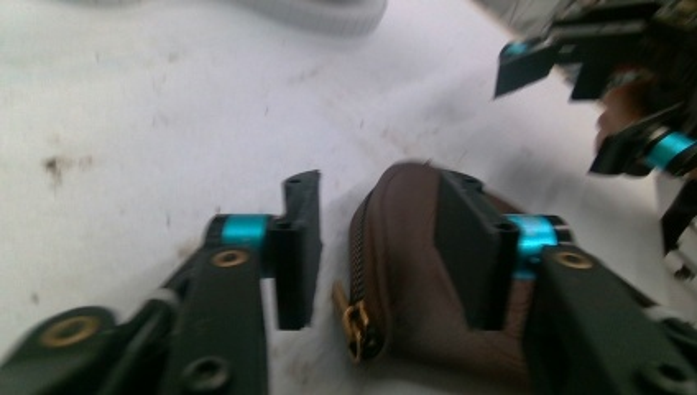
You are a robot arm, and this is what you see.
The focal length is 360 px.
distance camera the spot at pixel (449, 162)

~8.5 inches

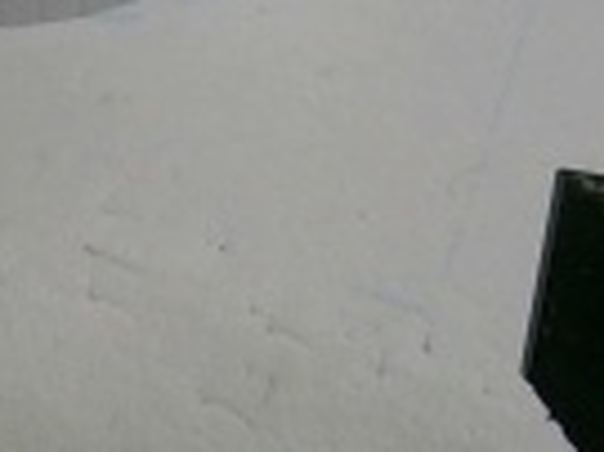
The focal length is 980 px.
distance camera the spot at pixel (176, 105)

~8.4 inches

